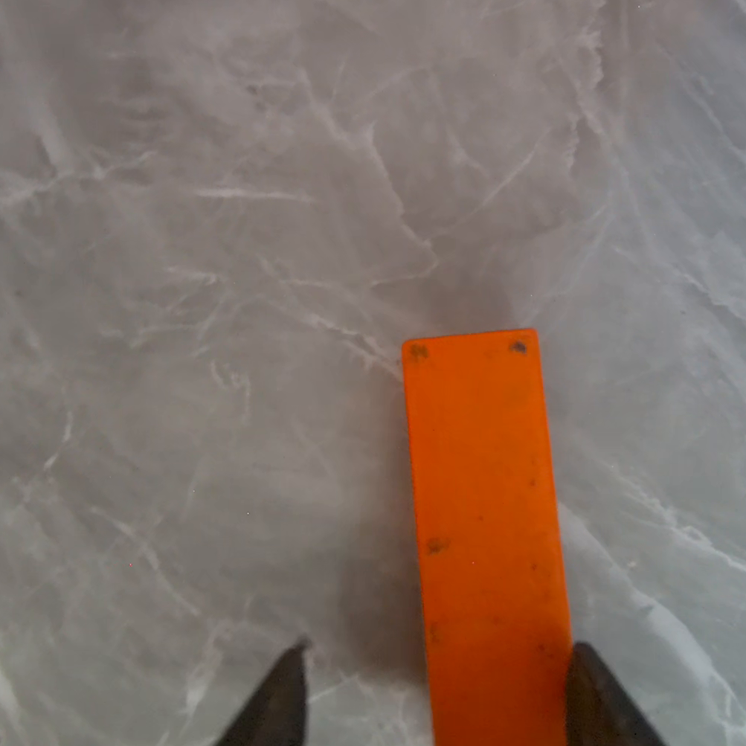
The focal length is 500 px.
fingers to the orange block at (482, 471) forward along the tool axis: 2.2 cm.
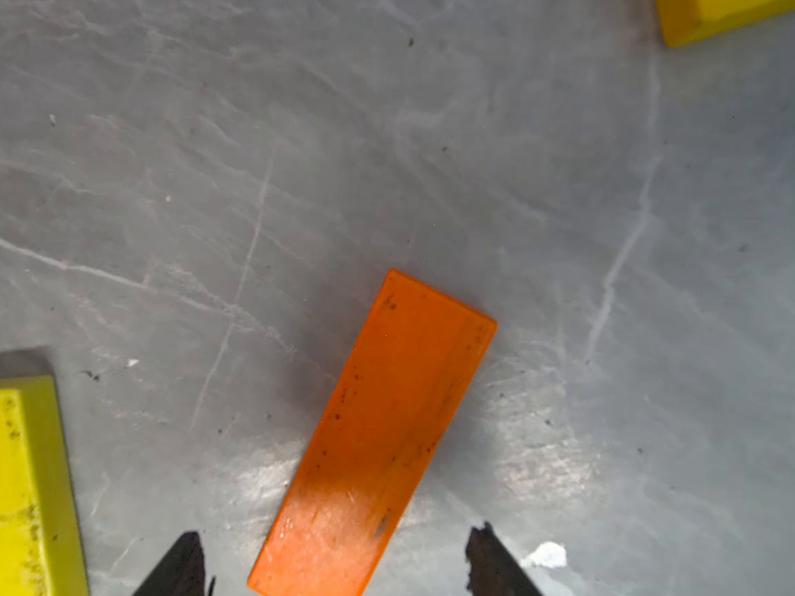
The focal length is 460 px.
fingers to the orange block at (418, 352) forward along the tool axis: 3.1 cm.
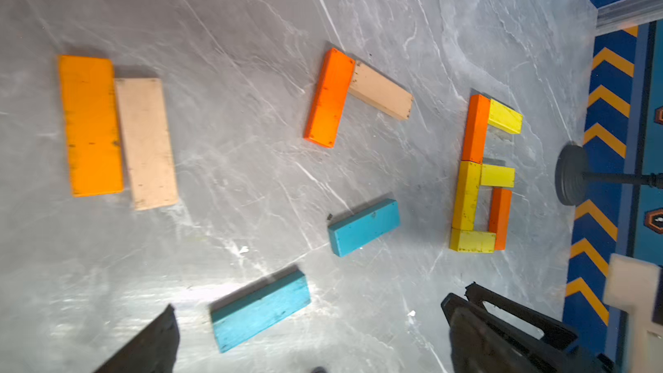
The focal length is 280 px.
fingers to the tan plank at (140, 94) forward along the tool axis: 13.8 cm.
